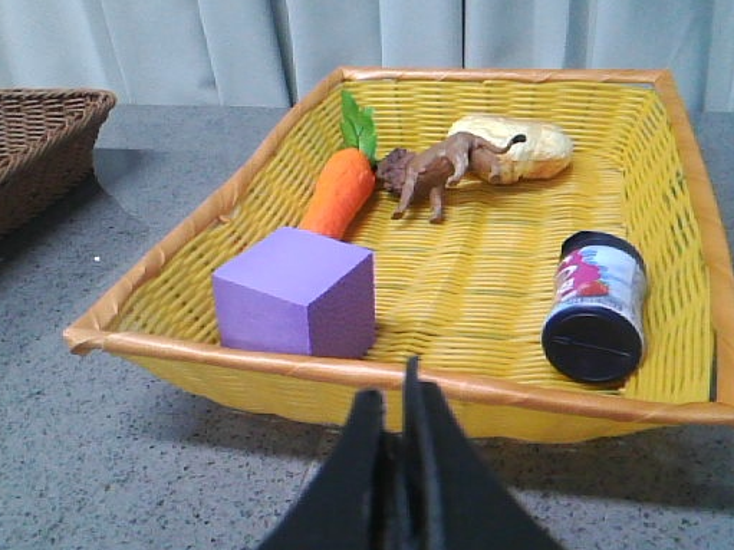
Question: How far does the camera sit from pixel (x=129, y=395) in mm?
Answer: roughly 393mm

Question: From where the camera sits, does pixel (x=662, y=45) lie nearer than pixel (x=560, y=448)? Return a boolean.
Answer: false

Question: So is pixel (x=685, y=443) further from the camera than 200mm, would you say? Return a boolean.
Answer: true

Question: Please determine whether pixel (x=707, y=227) is closer to the camera than pixel (x=448, y=207). Return a boolean.
Answer: true

Question: camera to pixel (x=523, y=440) distance pls
I need it in mm.
Answer: roughly 325mm

